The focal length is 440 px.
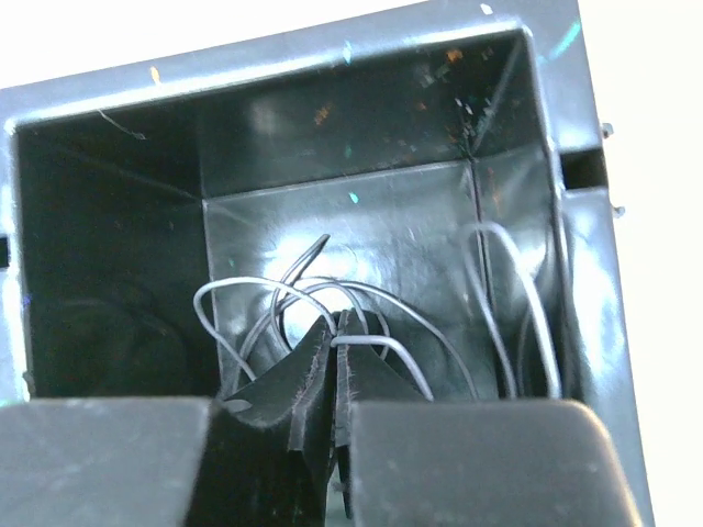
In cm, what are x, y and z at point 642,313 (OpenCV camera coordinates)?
(9.5, 1.5, 14.1)

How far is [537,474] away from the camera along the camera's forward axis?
3.0 cm

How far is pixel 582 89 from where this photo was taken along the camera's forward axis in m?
0.078

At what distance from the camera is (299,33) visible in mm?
84

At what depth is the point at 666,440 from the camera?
139 millimetres

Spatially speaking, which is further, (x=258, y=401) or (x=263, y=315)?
(x=263, y=315)

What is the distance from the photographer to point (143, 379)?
12.1cm

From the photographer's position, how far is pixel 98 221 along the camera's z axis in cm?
11.0

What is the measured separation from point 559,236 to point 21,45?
0.217m

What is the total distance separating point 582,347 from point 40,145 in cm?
11.9

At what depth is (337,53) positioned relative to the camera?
0.273ft

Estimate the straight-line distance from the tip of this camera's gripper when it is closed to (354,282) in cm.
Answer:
1.5

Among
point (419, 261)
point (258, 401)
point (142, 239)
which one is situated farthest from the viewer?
point (419, 261)

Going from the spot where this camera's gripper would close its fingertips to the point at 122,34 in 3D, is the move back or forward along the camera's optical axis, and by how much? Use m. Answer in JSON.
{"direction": "forward", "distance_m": 0.021}

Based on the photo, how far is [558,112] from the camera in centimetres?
7.8

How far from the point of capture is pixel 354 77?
8.9 centimetres

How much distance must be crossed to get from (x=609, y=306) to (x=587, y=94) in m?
0.038

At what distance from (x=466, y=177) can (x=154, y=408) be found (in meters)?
0.132

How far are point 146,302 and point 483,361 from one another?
0.107 m

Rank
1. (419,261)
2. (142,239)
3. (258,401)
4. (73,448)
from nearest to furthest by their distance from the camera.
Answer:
(73,448), (258,401), (142,239), (419,261)

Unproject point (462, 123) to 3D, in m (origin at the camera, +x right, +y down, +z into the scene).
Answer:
(0.030, -0.039, 0.118)

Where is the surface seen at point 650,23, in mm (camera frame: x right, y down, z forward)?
(99, -81, 143)

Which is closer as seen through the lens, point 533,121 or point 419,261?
point 533,121

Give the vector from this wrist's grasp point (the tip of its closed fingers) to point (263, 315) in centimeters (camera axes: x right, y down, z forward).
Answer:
(-2.7, -0.2, 0.8)

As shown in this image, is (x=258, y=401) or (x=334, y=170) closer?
(x=258, y=401)

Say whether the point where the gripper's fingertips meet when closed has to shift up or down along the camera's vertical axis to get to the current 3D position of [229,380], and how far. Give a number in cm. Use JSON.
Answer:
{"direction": "down", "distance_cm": 2.3}

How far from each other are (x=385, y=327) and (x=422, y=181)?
5.2cm
